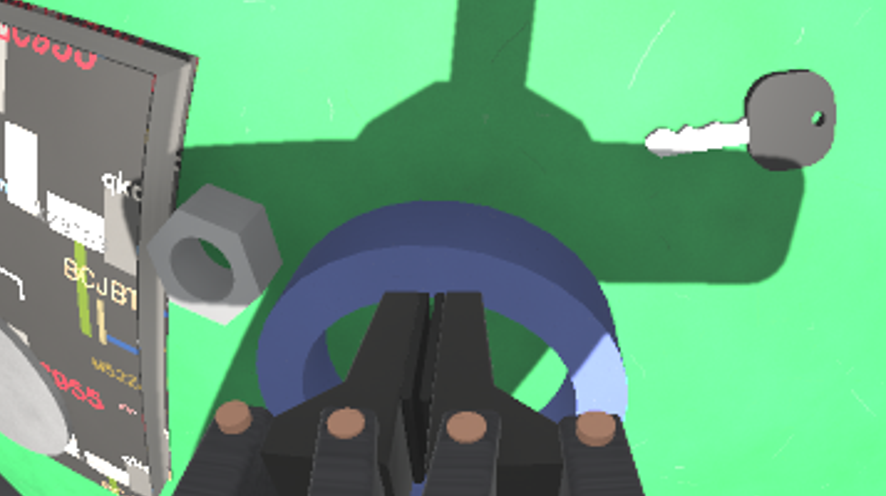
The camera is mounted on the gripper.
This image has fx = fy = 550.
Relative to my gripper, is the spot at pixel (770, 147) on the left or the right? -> right
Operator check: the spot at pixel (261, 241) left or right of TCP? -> left
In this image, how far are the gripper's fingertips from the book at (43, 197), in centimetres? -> 12.3 cm
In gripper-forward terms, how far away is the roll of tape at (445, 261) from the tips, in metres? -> 0.027 m
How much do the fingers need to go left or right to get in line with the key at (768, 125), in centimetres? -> right by 7.8 cm
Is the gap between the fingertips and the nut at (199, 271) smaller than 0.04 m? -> no
